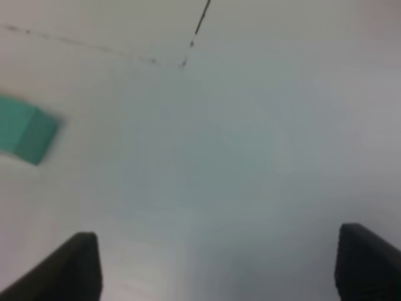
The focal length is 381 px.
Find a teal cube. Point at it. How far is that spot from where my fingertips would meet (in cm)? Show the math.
Where the fingertips would meet: pixel (209, 246), depth: about 12.0 cm
Teal cube: pixel (27, 131), depth: about 28.8 cm
Forward = object depth - fingertip depth = 28.8 - 12.0 = 16.8 cm
Right of the fingertips: about -13.3 cm
Down from the fingertips: about -4.5 cm
Distance = sqrt(forward^2 + right^2 + down^2) = sqrt(16.8^2 + (-13.3)^2 + (-4.5)^2) = 21.9 cm
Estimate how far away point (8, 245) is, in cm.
28.3
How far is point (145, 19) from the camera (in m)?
0.35
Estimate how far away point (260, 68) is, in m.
0.33
